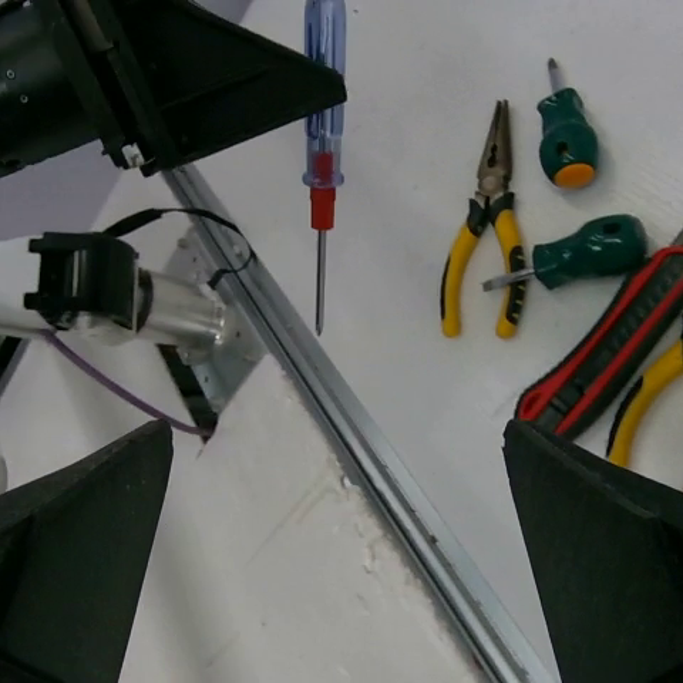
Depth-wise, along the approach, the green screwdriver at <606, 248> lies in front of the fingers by 158 millimetres.
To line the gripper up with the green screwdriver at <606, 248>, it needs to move 147 millimetres to the right.
